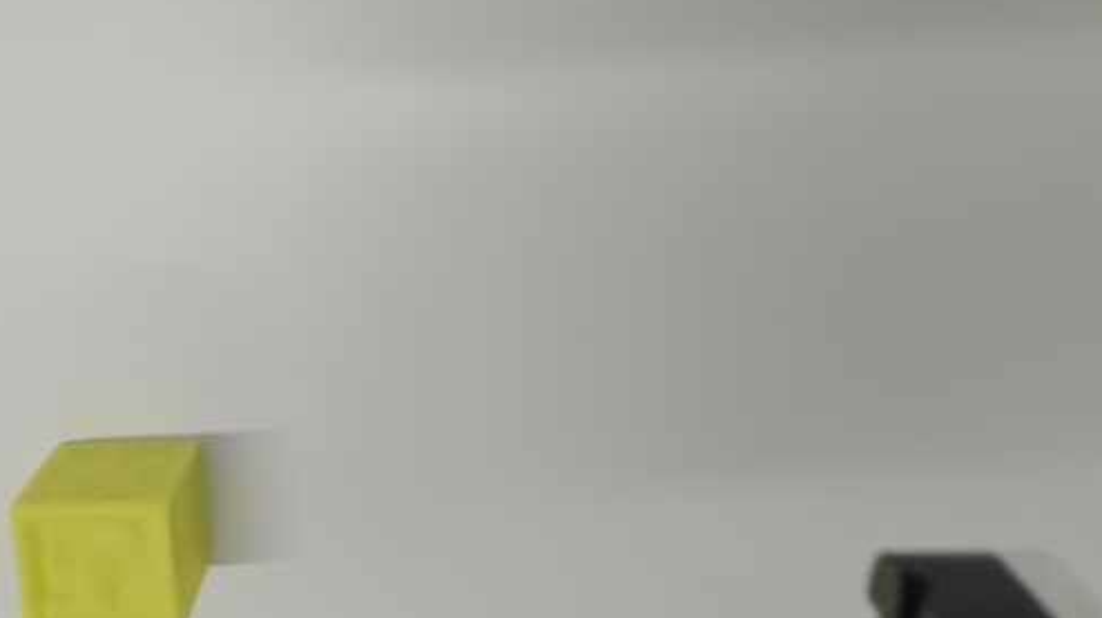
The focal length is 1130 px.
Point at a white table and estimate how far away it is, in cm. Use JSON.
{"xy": [594, 184], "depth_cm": 41.2}
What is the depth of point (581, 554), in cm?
44.5
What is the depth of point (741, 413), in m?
0.43
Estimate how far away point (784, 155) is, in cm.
40.9
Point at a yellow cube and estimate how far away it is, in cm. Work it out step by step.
Location: (110, 543)
Endpoints: (15, 546), (209, 539)
Apparent span = √((209 − 15)² + (546 − 539)²) = 194 px
Actual span ≈ 7.2 cm
Depth = focal length × actual span / apparent span = 1130 × 7.2 / 194 = 41.9 cm
